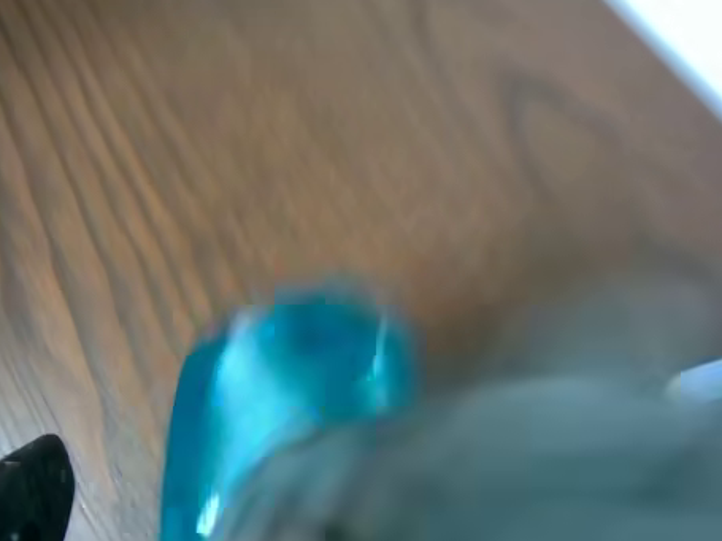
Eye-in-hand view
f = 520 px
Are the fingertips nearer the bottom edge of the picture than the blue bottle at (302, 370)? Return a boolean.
True
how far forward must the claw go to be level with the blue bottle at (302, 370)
Roughly 83 millimetres
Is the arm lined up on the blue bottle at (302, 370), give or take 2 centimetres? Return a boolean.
False
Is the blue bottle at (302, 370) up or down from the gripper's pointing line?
Down
